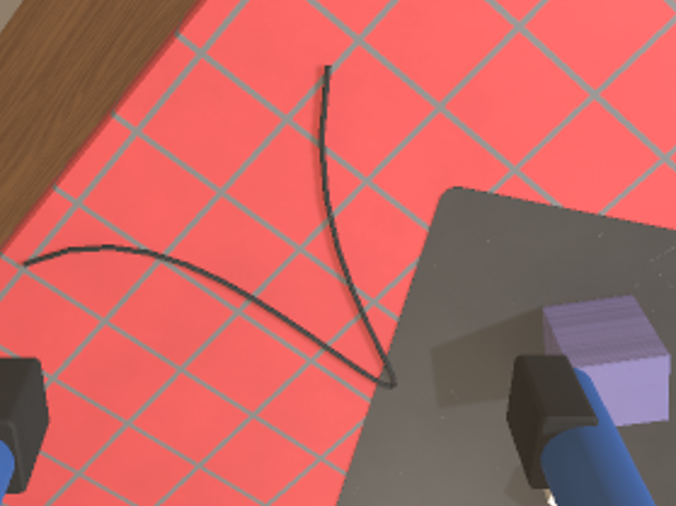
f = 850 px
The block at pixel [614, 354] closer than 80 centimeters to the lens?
Yes.

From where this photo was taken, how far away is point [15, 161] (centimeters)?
145.4

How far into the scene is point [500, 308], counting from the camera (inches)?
19.7

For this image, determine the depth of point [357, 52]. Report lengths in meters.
0.416

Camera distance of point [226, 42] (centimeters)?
41.0

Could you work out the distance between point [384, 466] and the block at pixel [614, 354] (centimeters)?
17.6

